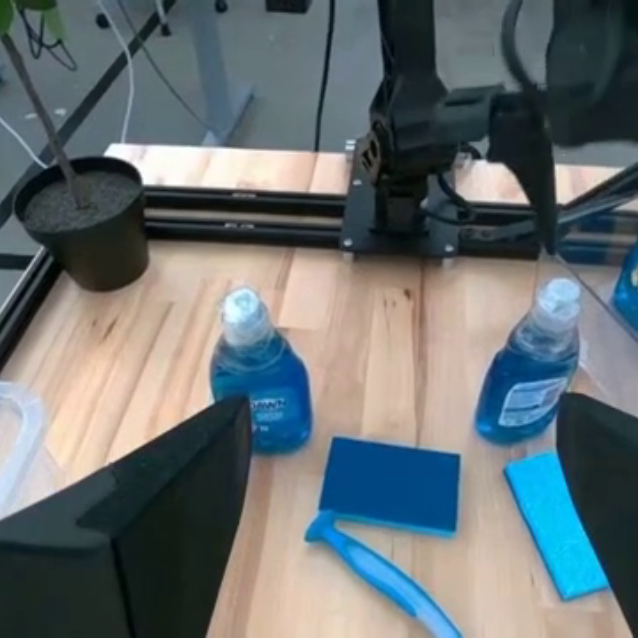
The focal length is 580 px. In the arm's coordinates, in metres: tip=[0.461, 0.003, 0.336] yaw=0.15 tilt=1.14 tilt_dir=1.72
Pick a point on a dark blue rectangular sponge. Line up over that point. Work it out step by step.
Dark blue rectangular sponge: at (390, 486)
Spot straight below the gripper: below the image
Gap right in the image ≈ 0.014 m
Gap up in the image ≈ 0.165 m
Image right, in the arm's axes = (cos(yaw), sin(yaw)) = (cos(0.15), sin(0.15)) = (0.989, 0.149)
Image up, in the arm's axes = (-sin(yaw), cos(yaw)) = (-0.149, 0.989)
Move = gap right * image right + gap up * image up = 0.014 * (0.989, 0.149) + 0.165 * (-0.149, 0.989) = (-0.011, 0.165) m
Target = tip + move = (0.461, 0.003) + (-0.011, 0.165) = (0.450, 0.168) m
Length of the move = sqrt((-0.011)^2 + 0.165^2) = 0.165 m
Already lined up (within 0.02 m)? 0.165 >= 0.02, so no
